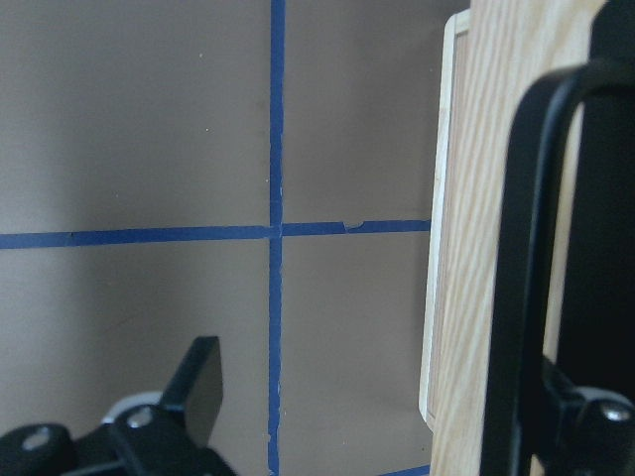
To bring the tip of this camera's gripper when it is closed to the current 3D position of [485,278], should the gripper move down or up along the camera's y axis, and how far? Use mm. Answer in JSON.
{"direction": "up", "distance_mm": 23}

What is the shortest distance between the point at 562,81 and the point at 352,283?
275 mm

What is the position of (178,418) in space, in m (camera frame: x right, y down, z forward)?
(-0.034, 0.042, 0.106)

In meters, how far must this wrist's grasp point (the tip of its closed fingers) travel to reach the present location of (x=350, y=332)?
0.230

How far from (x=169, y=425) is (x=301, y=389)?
29.8 centimetres

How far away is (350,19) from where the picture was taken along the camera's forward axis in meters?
0.330

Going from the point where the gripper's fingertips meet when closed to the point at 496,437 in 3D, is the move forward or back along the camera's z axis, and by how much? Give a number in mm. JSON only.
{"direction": "back", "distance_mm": 35}

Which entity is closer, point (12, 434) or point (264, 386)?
point (12, 434)

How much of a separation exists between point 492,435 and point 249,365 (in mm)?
267

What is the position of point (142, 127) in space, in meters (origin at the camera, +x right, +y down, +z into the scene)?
(-0.121, -0.072, 0.307)

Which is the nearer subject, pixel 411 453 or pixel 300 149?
pixel 300 149

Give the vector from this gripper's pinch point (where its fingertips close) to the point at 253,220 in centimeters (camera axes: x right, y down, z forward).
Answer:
(-6.4, -5.0, 18.3)

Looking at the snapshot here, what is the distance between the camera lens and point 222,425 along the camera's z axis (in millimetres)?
371

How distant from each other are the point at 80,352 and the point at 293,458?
194 millimetres

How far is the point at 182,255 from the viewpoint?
33.3cm

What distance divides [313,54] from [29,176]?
0.670 ft

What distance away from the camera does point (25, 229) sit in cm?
30.0

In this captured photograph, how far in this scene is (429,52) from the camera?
352 mm

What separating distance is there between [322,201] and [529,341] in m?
0.250

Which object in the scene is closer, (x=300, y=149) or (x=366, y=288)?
(x=300, y=149)

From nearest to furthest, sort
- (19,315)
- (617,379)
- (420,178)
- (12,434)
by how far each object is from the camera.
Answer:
(12,434)
(617,379)
(19,315)
(420,178)

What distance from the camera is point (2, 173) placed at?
0.951 ft

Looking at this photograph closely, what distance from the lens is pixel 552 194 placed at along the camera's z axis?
0.112m

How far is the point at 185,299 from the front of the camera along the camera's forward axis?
1.116 feet

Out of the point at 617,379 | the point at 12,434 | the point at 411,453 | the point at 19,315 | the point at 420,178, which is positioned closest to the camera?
the point at 12,434

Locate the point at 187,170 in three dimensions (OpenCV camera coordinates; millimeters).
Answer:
(-96, -46, 321)

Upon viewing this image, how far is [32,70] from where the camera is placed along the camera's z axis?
28.3 cm
